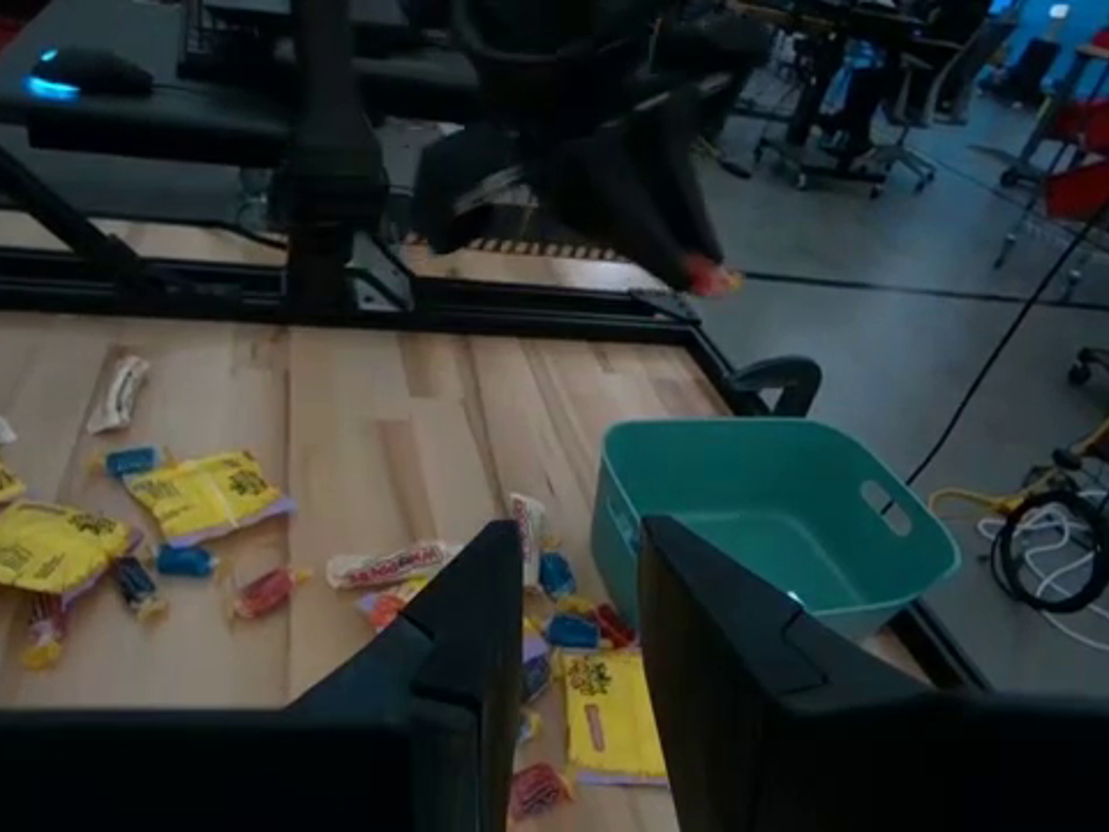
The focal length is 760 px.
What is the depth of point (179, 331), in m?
0.616
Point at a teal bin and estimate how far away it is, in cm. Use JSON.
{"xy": [772, 484], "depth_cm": 55.5}
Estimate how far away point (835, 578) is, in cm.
51.7
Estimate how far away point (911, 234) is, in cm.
405.6
